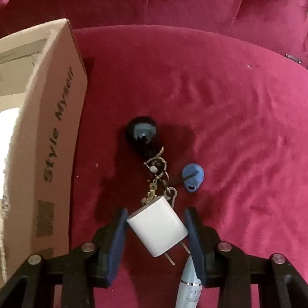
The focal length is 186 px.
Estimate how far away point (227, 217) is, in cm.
20.8
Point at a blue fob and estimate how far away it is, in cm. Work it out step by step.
Location: (192, 178)
Edges: (193, 163), (193, 192)
Size in the image = 192 - 163 = 29 px
True size ≈ 3.4 cm
Depth = focal length × true size / size in the image = 186 × 3.4 / 29 = 21.8 cm
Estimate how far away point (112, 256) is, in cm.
7.7
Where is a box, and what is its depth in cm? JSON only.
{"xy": [54, 142], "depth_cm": 15.7}
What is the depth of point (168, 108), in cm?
23.5
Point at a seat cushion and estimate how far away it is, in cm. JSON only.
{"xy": [250, 135], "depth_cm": 23.1}
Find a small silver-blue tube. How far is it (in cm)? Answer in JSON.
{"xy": [187, 292], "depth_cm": 16.6}
